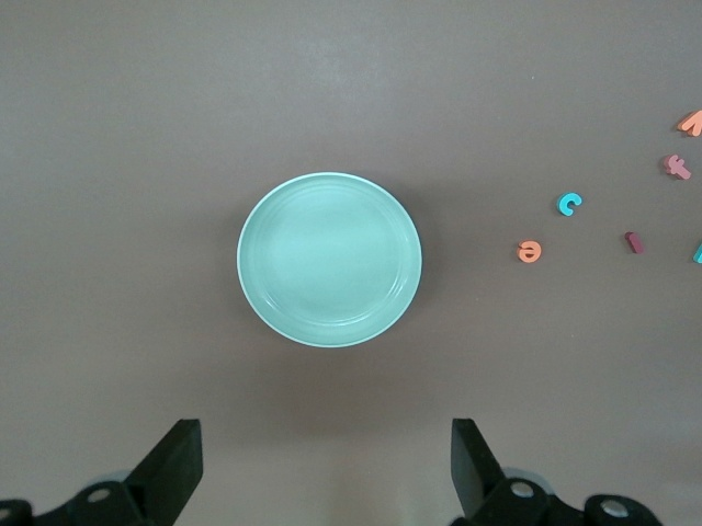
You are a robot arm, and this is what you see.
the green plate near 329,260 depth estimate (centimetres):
47.8
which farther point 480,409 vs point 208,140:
point 480,409
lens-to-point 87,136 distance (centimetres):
43.1
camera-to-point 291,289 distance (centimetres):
48.6
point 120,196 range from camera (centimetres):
45.1
